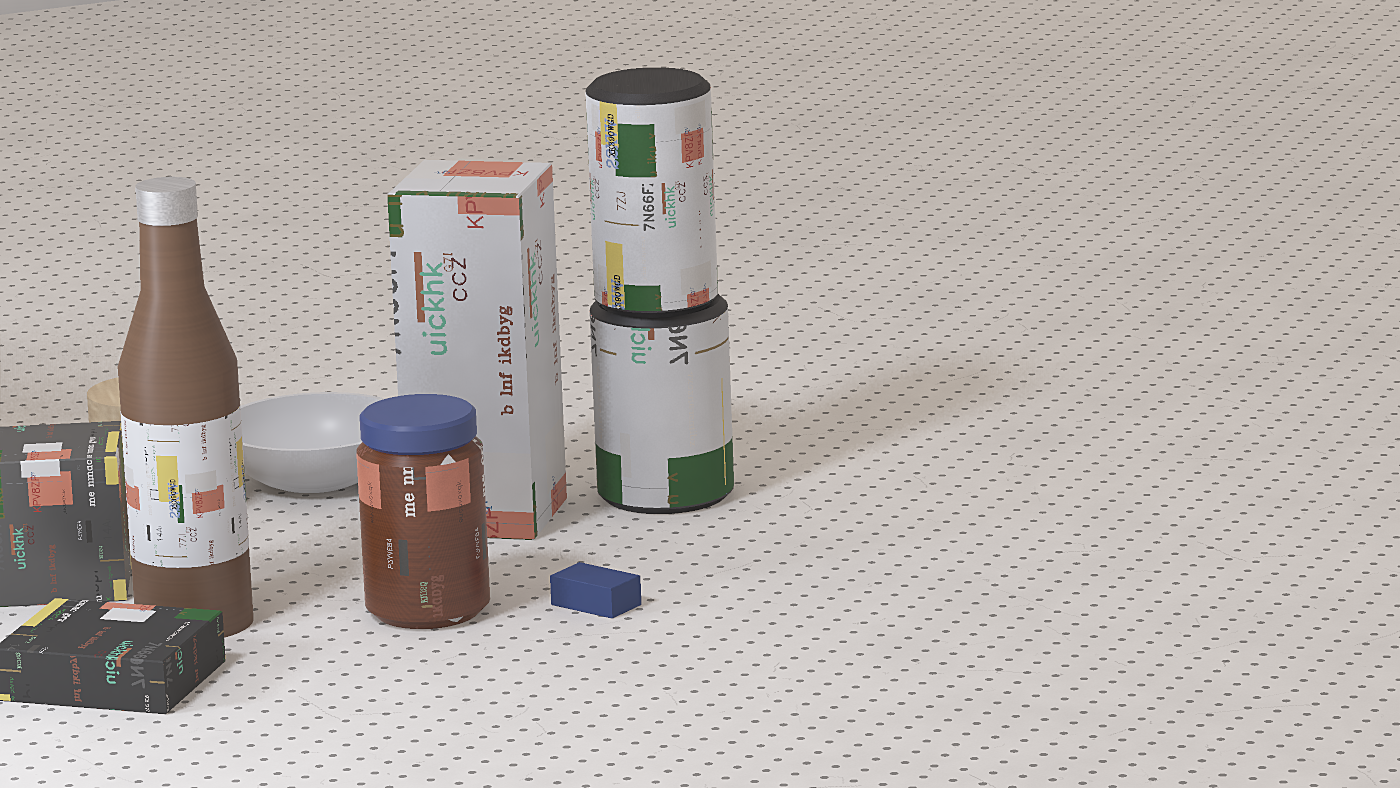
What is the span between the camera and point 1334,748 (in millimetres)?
2528

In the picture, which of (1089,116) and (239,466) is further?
(1089,116)

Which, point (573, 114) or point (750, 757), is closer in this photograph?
point (750, 757)

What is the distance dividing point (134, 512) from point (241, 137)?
1.009m

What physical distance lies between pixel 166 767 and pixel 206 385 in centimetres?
22.3

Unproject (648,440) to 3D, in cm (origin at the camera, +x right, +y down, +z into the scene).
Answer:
(-2.7, 2.5, 287.5)

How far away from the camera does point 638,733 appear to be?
2.578 meters

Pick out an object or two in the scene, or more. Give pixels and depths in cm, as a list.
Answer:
- box (111, 655): 262.7 cm
- jar (422, 511): 270.5 cm

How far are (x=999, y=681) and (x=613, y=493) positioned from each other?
13.40 inches

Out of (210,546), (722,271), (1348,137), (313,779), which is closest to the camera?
(313,779)

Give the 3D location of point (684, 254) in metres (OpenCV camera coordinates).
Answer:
(-0.008, -0.074, 2.847)

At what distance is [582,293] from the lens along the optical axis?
3.301 metres

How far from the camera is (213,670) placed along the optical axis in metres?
2.678

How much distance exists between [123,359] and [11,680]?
174 millimetres

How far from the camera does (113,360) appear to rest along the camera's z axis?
125.99 inches

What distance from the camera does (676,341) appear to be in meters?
2.859

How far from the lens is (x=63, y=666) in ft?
8.641

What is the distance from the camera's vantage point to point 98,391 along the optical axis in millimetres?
2878
